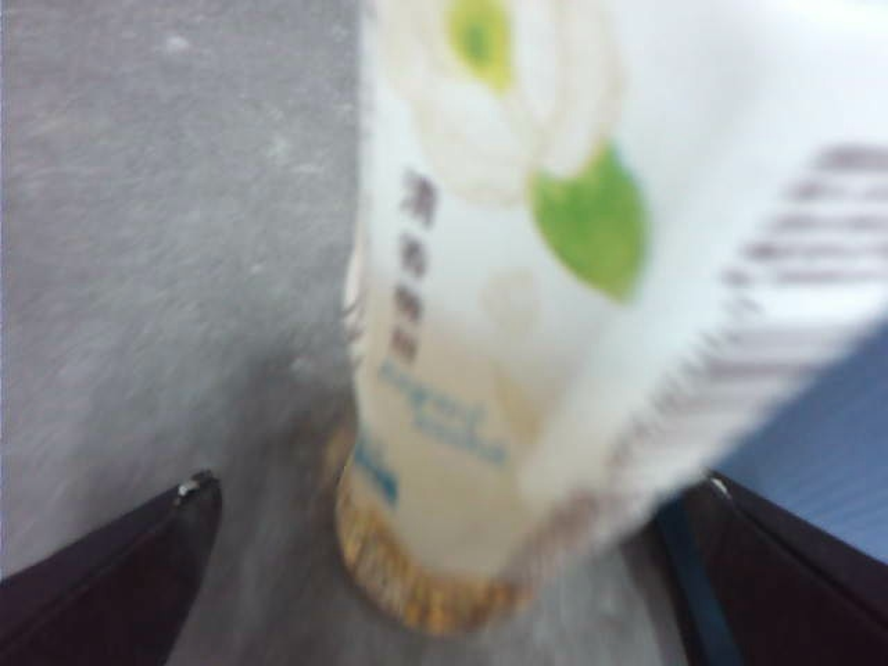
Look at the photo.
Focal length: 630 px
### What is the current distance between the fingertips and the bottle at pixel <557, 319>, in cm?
Approximately 7cm.

